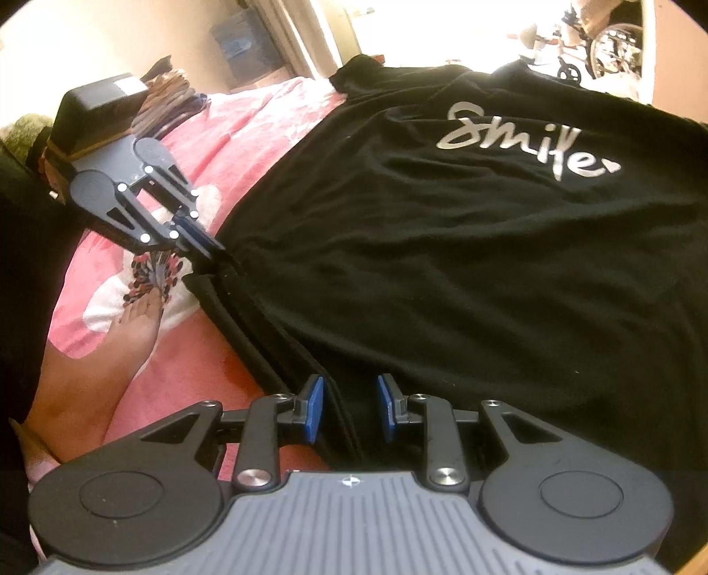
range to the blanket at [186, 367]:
24.1 cm
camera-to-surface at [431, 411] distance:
8.8 cm
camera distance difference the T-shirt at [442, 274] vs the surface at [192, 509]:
15.1 cm
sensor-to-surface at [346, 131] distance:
31.8 cm
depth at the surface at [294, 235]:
26.3 cm
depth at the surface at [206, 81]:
124.8 cm
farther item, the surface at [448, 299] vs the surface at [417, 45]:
The surface at [417, 45]
